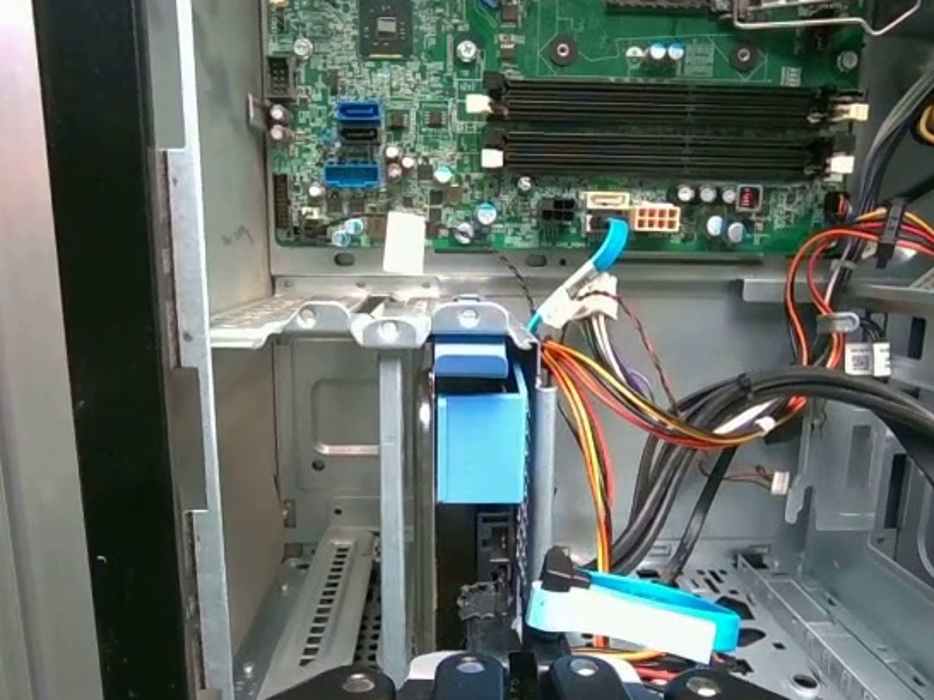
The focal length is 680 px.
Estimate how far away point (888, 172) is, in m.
0.301
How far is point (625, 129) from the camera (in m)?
0.283
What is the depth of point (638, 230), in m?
0.286
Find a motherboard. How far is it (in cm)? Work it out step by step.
Location: (508, 98)
Endpoints: (269, 103), (861, 103)
Size in pixels = 861 − 269 = 592 px
Actual size ≈ 23.9 cm
Depth = focal length × actual size ÷ size in pixels = 680 × 23.9 ÷ 592 = 27.5 cm
